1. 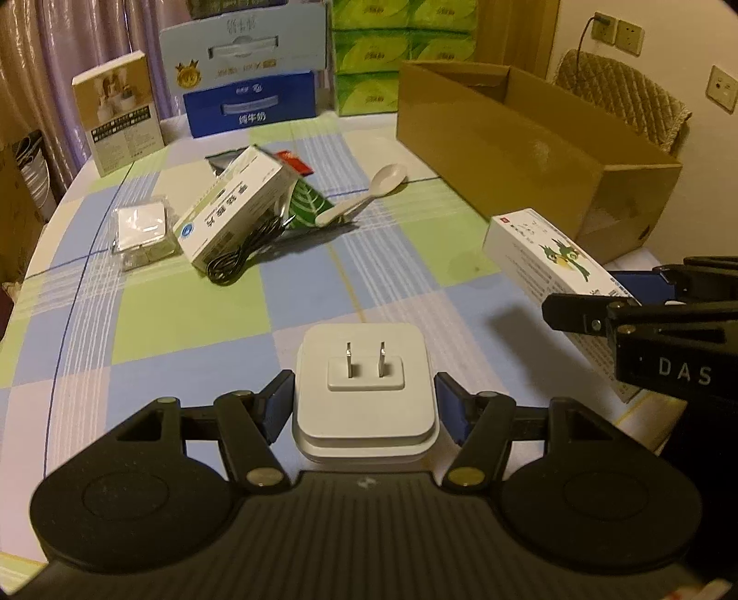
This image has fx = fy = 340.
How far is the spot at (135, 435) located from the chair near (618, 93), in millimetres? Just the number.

1027

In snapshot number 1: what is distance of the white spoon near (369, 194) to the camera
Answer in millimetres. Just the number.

379

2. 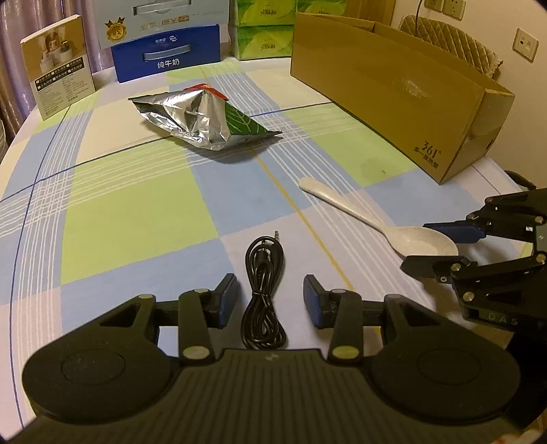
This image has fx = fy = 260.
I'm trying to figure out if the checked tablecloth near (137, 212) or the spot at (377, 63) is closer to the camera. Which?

checked tablecloth near (137, 212)

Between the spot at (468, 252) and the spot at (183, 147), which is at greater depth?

spot at (183, 147)

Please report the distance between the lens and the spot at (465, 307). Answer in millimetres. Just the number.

111

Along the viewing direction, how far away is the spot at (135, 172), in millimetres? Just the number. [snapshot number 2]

244

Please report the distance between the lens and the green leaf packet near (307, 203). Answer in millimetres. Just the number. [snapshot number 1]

329

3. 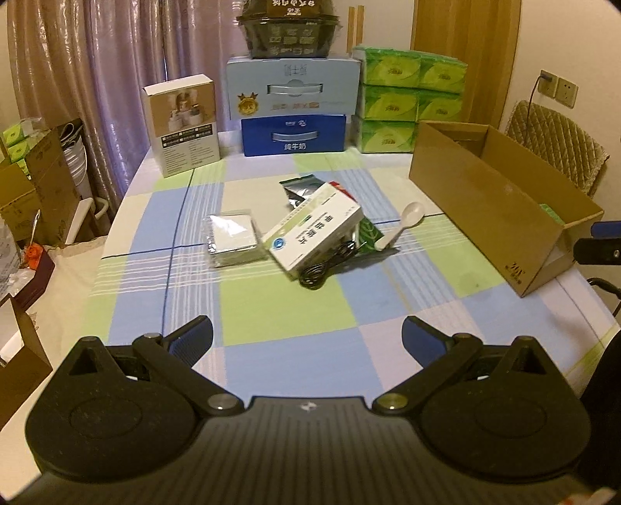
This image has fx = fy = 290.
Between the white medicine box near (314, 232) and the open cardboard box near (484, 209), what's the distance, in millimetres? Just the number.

263

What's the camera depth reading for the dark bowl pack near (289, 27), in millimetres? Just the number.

436

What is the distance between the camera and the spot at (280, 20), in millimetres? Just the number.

419

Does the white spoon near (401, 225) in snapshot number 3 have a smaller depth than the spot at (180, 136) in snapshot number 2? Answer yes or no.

No.

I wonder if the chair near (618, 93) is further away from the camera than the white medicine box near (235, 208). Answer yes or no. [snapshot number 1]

Yes.

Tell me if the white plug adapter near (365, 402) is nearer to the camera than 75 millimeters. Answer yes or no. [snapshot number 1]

No.

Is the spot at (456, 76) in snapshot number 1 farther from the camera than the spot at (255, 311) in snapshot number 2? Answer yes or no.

Yes.

